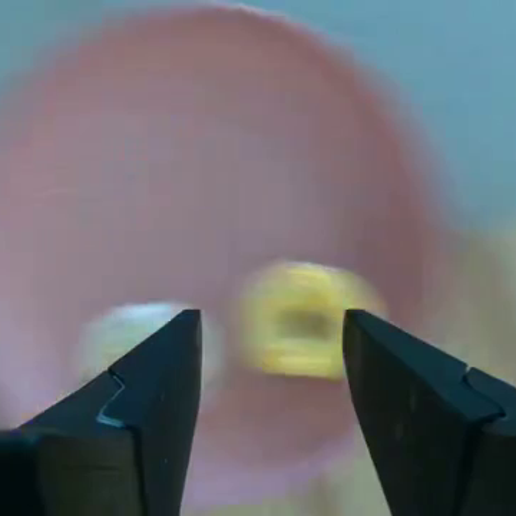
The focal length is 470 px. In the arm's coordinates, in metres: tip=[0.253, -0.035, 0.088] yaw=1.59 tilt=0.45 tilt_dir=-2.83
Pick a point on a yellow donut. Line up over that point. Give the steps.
Yellow donut: pixel (297, 318)
Going straight down, the gripper lands at: (291, 318)
Gap right in the picture: about 0.003 m
Gap up in the picture: about 0.000 m
Picture right, in the arm's axes = (cos(yaw), sin(yaw)) = (cos(1.59), sin(1.59)) = (-0.019, 1.000)
Picture up, in the arm's axes = (-sin(yaw), cos(yaw)) = (-1.000, -0.019)
Move = gap right * picture right + gap up * picture up = 0.003 * (-0.019, 1.000) + 0.000 * (-1.000, -0.019) = (0.000, 0.003) m
Goal = tip + move = (0.253, -0.035) + (0.000, 0.003) = (0.253, -0.032) m
Length of the move = sqrt(0.000^2 + 0.003^2) = 0.003 m
Already lined up (within 0.02 m)? 0.003 < 0.02, so yes
